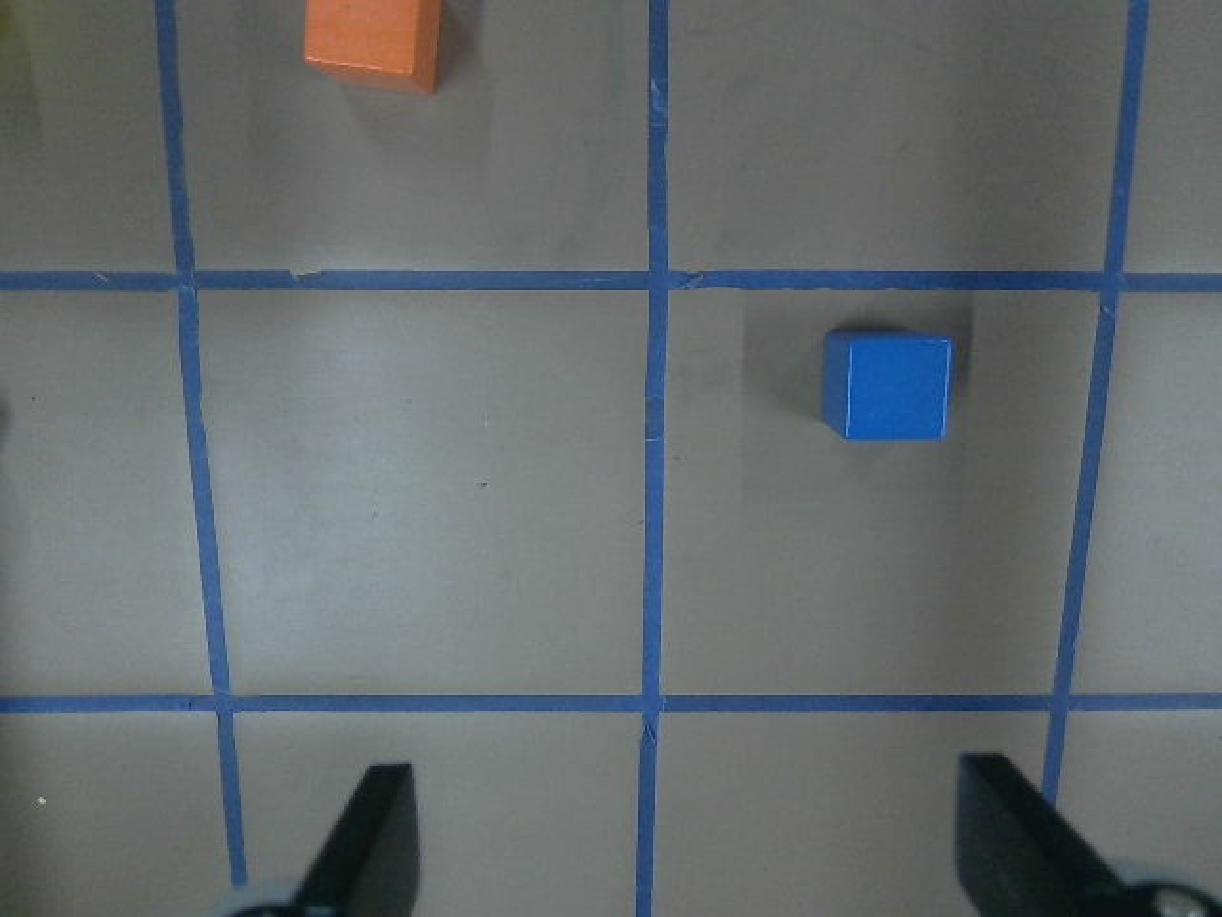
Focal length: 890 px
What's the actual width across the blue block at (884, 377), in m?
Best guess: 0.060 metres.
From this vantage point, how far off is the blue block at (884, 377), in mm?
422 millimetres.
